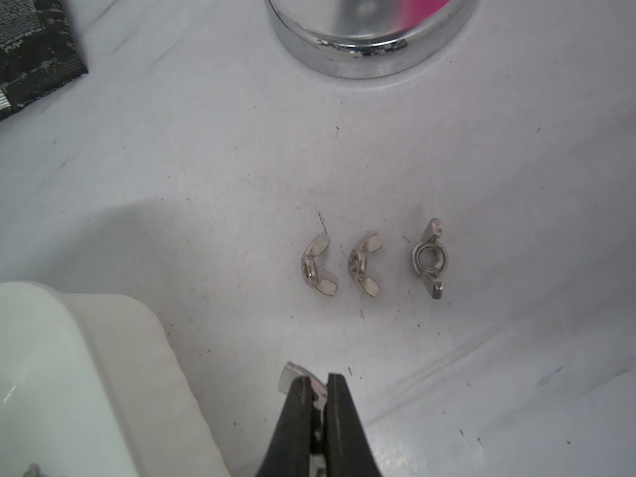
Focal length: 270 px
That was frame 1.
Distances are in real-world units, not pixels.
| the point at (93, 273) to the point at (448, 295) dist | 244 mm. |
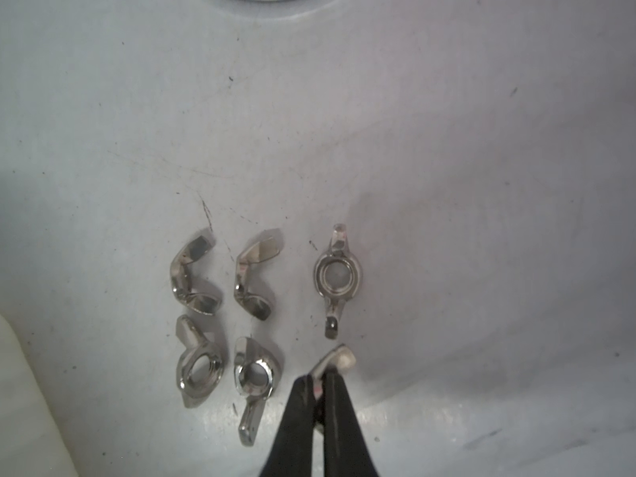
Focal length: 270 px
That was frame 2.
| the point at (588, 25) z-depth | 100 mm. |
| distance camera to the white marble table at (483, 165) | 106 mm. |
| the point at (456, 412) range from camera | 107 mm. |
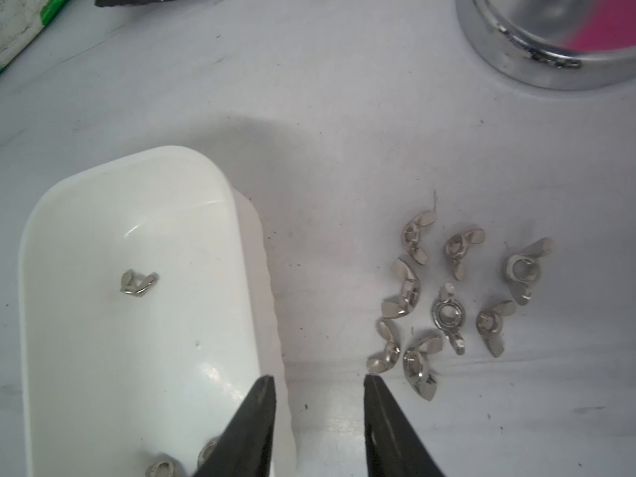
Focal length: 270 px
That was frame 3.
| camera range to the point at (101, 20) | 273 mm. |
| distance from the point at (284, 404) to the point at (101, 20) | 381 mm. |
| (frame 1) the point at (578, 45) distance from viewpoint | 161 mm. |
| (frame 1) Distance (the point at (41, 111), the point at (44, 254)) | 116 mm. |
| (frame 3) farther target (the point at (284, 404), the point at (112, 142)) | The point at (112, 142). |
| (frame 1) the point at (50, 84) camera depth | 221 mm. |
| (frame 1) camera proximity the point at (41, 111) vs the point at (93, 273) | The point at (93, 273). |
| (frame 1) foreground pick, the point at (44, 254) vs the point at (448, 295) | The point at (448, 295). |
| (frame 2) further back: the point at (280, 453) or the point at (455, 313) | The point at (455, 313). |
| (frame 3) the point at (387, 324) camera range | 182 mm. |
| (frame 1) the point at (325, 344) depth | 162 mm. |
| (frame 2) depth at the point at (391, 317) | 112 mm. |
